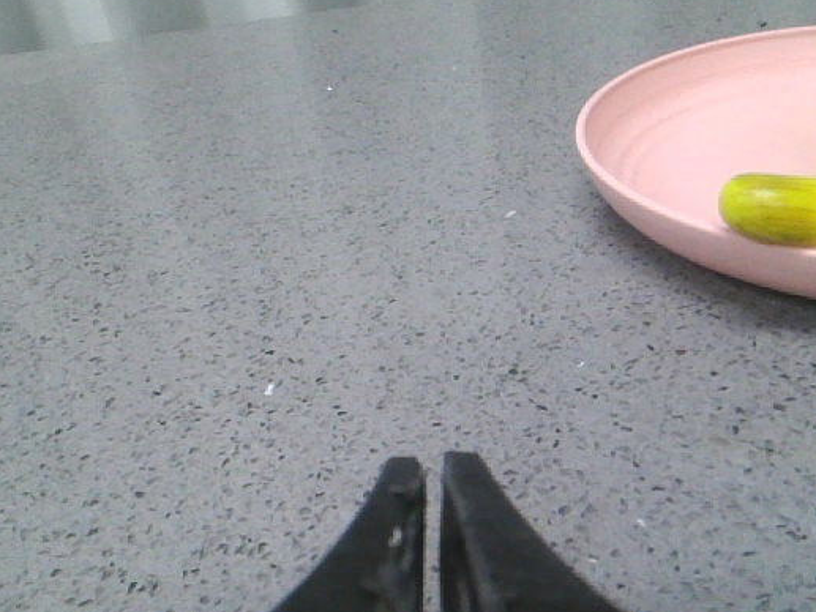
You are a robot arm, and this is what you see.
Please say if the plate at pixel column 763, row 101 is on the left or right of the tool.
right

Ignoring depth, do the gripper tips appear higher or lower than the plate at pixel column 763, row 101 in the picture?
In the picture, the gripper tips appear lower than the plate at pixel column 763, row 101.

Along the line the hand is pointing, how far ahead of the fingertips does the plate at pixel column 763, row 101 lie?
Roughly 0.248 metres ahead of the tips.

